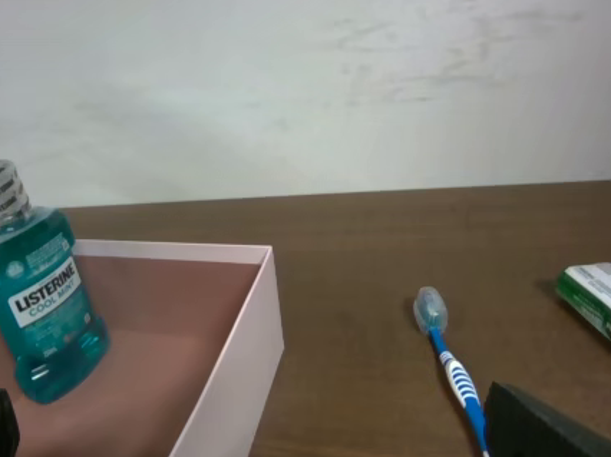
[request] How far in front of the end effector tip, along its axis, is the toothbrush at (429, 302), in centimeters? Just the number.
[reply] 23.6
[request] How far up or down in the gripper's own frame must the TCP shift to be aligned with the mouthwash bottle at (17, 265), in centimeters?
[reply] 6.6 down
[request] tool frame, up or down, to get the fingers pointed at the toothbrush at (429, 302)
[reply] down
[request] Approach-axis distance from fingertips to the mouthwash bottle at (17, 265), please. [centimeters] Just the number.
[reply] 19.2
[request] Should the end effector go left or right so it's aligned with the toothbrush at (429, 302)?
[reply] right
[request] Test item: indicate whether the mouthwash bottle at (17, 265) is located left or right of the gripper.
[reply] left
